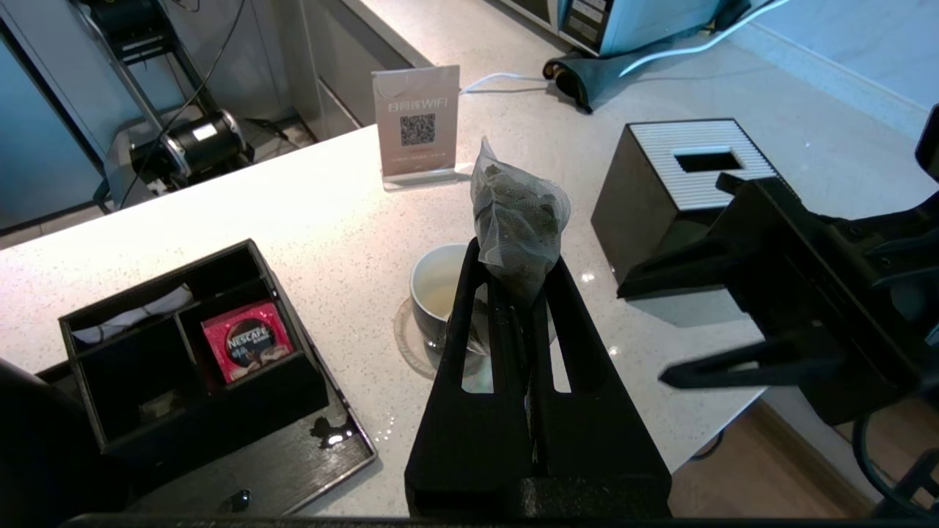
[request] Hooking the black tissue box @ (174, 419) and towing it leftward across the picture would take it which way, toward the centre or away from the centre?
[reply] away from the centre
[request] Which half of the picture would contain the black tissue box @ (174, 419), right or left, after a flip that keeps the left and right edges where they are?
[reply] left
